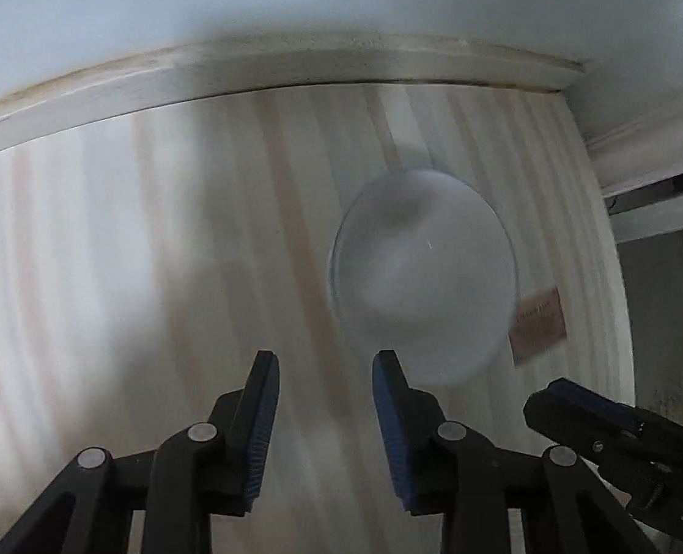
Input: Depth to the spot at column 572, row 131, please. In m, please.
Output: It's roughly 0.341 m from the lens.
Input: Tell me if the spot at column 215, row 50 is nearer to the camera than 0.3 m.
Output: Yes
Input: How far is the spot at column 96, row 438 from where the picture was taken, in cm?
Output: The spot at column 96, row 438 sits about 18.3 cm away.
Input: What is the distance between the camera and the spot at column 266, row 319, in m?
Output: 0.227 m from the camera.
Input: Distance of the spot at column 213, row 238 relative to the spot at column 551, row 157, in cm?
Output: About 32.3 cm, straight-line.
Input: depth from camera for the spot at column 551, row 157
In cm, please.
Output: About 32.2 cm from the camera.
